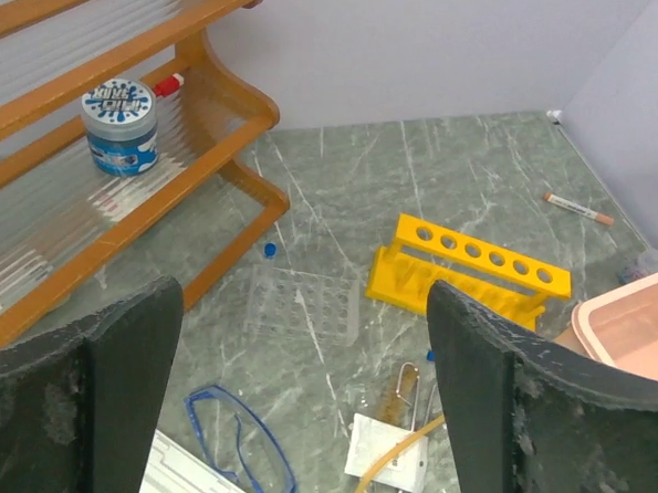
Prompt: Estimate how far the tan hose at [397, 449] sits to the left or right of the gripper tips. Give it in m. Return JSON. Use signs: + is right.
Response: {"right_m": 0.084}

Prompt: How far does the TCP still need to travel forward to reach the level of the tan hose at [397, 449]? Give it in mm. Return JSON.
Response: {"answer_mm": 57}

